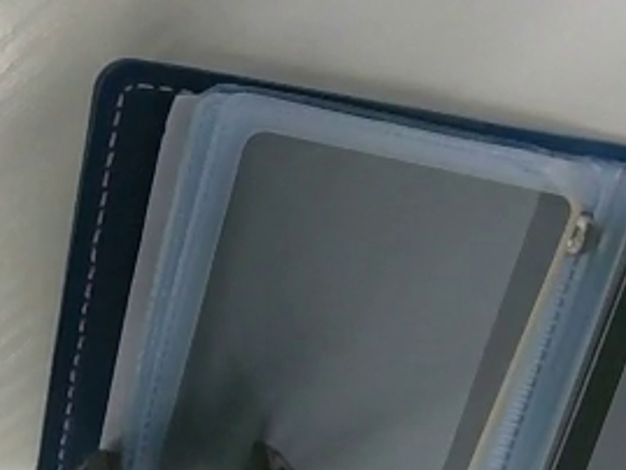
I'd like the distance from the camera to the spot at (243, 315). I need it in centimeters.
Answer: 14.1 cm
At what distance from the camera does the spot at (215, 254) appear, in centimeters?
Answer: 13.7 cm
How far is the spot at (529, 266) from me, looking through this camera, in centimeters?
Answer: 15.1 cm
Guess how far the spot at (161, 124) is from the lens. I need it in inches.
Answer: 5.3 in
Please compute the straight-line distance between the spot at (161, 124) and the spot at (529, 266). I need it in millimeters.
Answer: 63 mm
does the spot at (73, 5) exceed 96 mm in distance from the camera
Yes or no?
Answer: Yes
